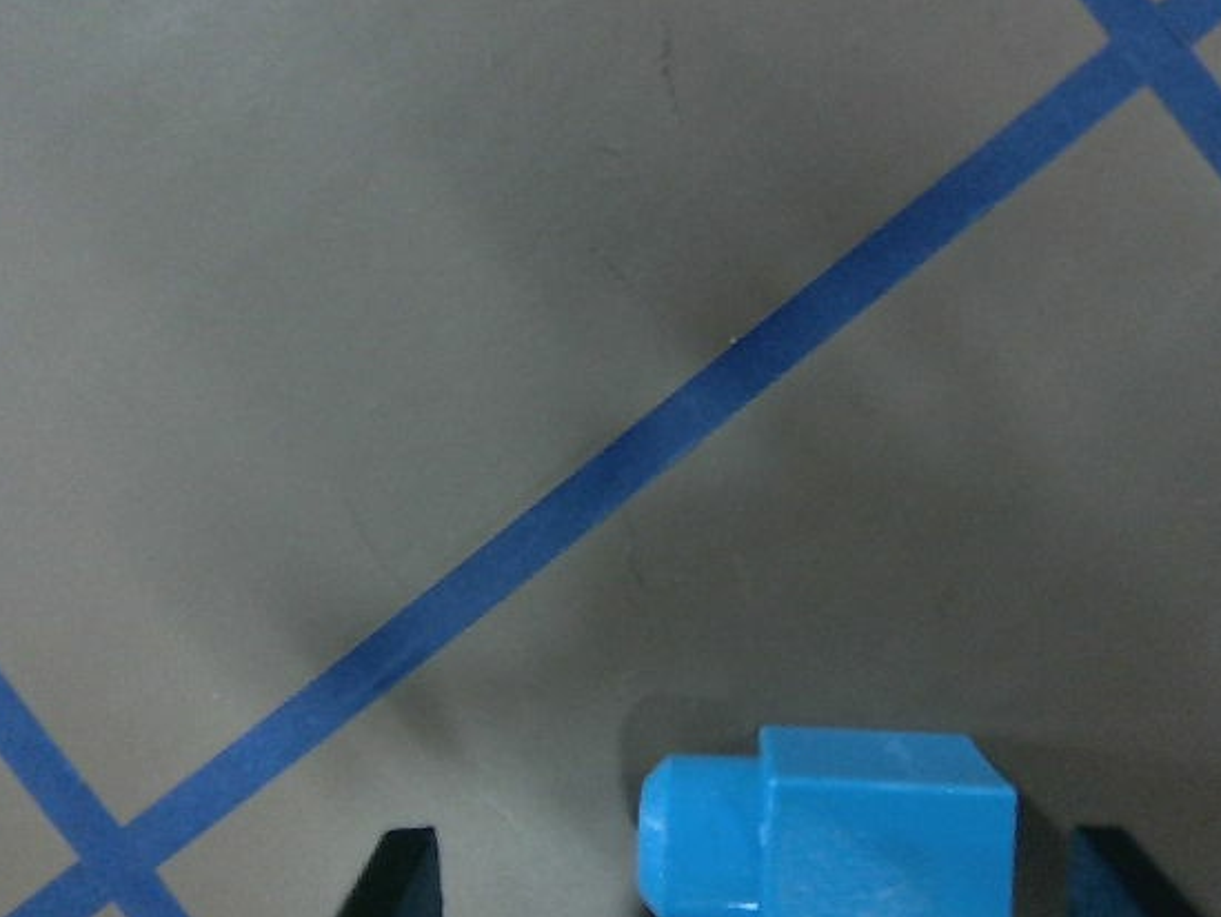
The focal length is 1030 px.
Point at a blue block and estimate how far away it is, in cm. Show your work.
Position in the image: (855, 847)
Endpoints: (638, 868), (1011, 868)
Size in the image = 1011 - 638 = 373 px
Actual size ≈ 5.8 cm
Depth = focal length * actual size / size in the image = 1030 * 5.8 / 373 = 16.0 cm
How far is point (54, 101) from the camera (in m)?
0.187
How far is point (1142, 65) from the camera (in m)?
0.183
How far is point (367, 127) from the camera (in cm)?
18.6
